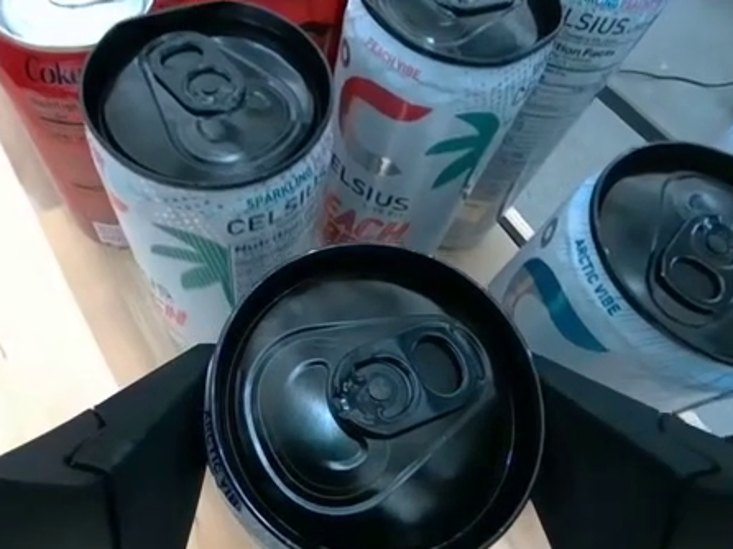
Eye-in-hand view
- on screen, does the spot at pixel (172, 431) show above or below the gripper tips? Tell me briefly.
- In the image, the spot at pixel (172, 431) is below the gripper tips.
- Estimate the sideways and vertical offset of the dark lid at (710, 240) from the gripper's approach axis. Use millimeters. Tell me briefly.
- The gripper should go 75 mm right and 24 mm up.
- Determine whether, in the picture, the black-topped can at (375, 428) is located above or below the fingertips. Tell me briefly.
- In the picture, the black-topped can at (375, 428) is below the fingertips.
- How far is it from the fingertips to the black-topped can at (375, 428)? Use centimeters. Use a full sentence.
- The separation between the fingertips and the black-topped can at (375, 428) measures 2.3 cm.
